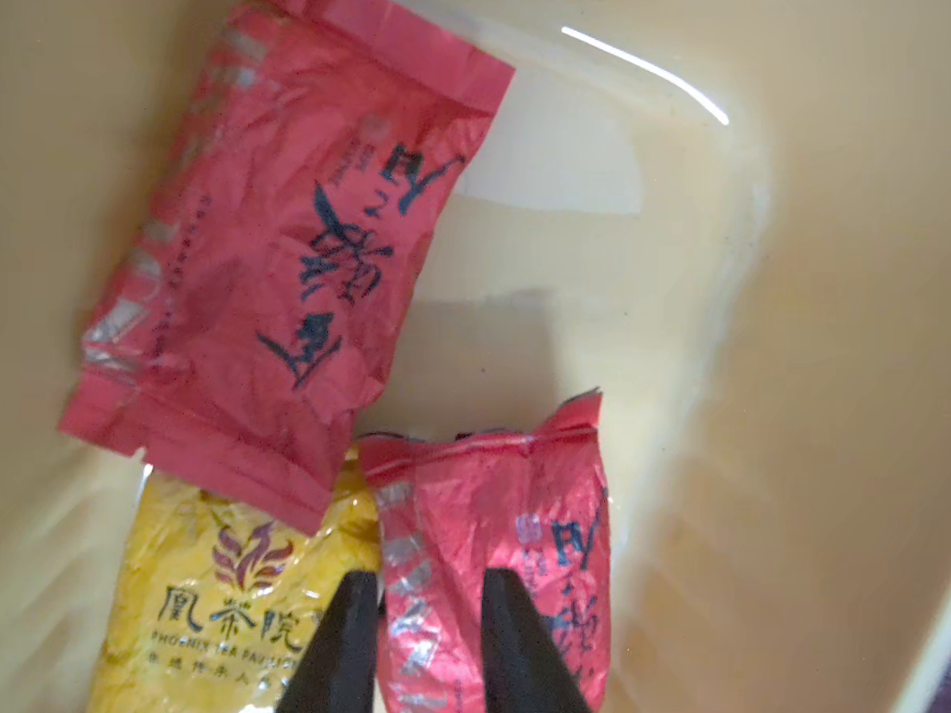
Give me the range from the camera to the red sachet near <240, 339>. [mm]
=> 99 mm.
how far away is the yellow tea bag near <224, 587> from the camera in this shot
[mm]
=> Depth: 109 mm.
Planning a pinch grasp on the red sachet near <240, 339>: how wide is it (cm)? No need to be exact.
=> My estimate is 5 cm.
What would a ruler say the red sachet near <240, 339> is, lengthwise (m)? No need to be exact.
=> I'd put the red sachet near <240, 339> at 0.10 m.
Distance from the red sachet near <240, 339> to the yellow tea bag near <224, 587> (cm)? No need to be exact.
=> Estimated: 5 cm.
